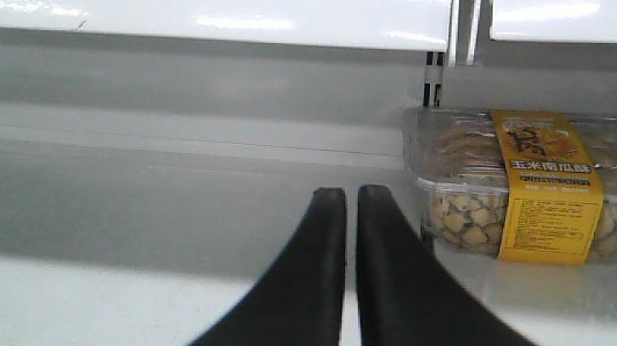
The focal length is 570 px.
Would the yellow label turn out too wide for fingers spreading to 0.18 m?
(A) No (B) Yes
(A)
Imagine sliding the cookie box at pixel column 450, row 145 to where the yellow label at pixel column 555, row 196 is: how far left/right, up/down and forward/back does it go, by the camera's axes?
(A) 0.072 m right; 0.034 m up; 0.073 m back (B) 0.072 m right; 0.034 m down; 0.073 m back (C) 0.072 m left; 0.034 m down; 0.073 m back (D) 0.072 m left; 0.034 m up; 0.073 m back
(B)
